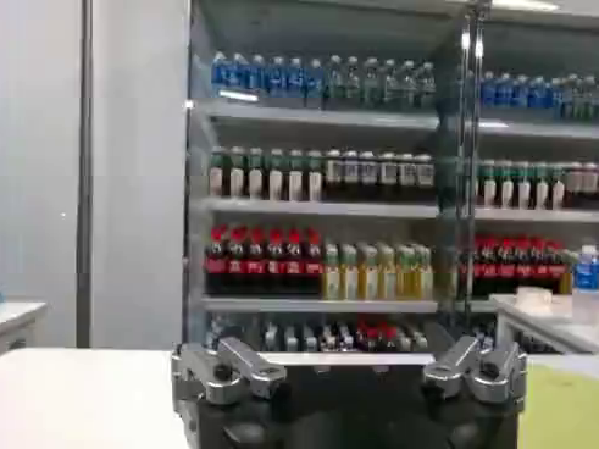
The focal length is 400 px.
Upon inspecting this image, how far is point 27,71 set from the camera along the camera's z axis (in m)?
2.038

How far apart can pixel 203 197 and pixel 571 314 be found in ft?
4.130

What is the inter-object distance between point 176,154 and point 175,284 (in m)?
0.656

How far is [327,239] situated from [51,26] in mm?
1713

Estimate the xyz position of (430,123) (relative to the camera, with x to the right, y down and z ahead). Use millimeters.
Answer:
(513, -394, 1557)

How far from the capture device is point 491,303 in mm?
1428

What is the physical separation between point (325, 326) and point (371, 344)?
0.234 m

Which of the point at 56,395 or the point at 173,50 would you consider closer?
the point at 56,395

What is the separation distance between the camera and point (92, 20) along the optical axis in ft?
6.697

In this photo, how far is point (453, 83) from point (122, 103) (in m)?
1.570

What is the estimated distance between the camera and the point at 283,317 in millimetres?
1697

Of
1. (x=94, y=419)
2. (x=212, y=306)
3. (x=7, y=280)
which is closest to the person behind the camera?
(x=94, y=419)

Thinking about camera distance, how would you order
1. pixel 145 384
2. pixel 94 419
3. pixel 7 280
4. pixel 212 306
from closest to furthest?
pixel 94 419, pixel 145 384, pixel 212 306, pixel 7 280

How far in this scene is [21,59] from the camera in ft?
6.682

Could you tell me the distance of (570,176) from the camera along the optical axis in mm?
1578

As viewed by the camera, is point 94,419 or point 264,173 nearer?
point 94,419

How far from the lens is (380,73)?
1551 millimetres

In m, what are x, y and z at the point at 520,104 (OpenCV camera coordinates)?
(0.898, -0.488, 1.589)

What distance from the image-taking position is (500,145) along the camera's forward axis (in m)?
1.710

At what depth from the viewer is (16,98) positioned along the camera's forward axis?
203.9 centimetres

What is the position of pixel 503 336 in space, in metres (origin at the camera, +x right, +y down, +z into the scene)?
(0.697, 0.382, 1.331)

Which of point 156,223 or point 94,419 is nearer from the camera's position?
point 94,419

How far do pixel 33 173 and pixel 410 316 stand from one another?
1929 millimetres
